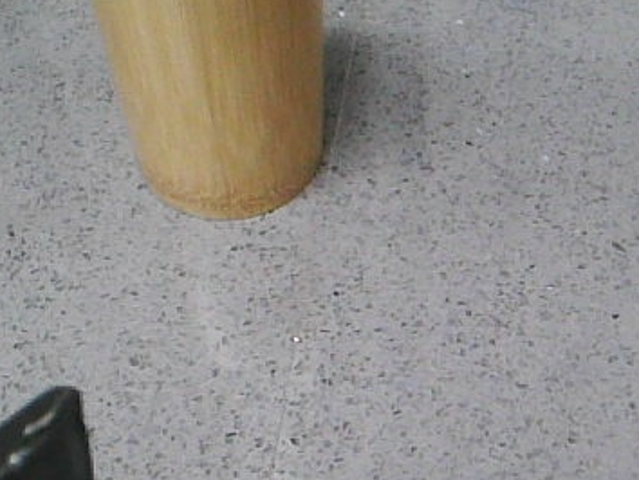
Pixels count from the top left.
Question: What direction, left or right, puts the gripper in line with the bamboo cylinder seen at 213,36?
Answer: left

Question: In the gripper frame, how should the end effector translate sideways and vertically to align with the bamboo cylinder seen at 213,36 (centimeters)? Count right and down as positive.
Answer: [-5.7, -2.1]

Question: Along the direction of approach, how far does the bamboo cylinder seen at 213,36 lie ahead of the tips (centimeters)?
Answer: 18.1

